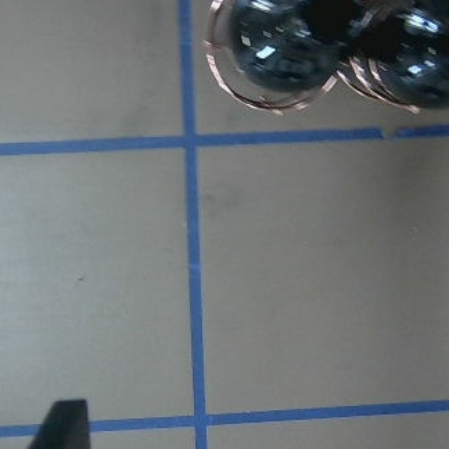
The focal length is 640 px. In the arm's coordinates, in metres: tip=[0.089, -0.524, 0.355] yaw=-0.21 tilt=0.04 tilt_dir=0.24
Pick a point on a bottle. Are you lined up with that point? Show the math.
Bottle: pixel (295, 17)
Spot straight below the gripper: (232, 203)
Error right in the image: about 0.029 m
Error up in the image: about 0.120 m
Image right, in the arm's axes = (cos(yaw), sin(yaw)) = (cos(-0.21), sin(-0.21)) = (0.978, -0.208)
Image up, in the arm's axes = (-sin(yaw), cos(yaw)) = (0.208, 0.978)
Move = error right * image right + error up * image up = 0.029 * (0.978, -0.208) + 0.120 * (0.208, 0.978) = (0.053, 0.111) m
Target = tip + move = (0.089, -0.524) + (0.053, 0.111) = (0.142, -0.413) m
Distance to move = sqrt(0.053^2 + 0.111^2) = 0.123 m
Lined up (within 0.02 m)? 0.123 >= 0.02, so no
